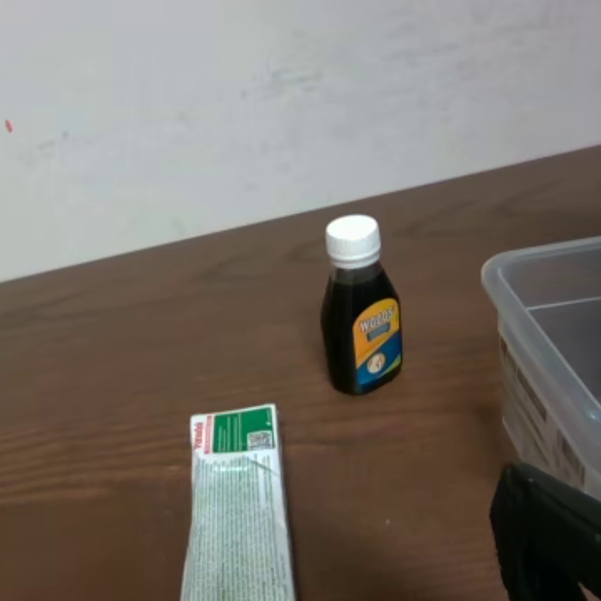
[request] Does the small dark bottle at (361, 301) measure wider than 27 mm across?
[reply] yes
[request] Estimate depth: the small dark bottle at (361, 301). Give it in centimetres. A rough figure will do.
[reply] The range from the camera to the small dark bottle at (361, 301) is 31 cm.
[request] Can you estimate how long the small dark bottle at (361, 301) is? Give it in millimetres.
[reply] Tip to tip, the small dark bottle at (361, 301) measures about 112 mm.
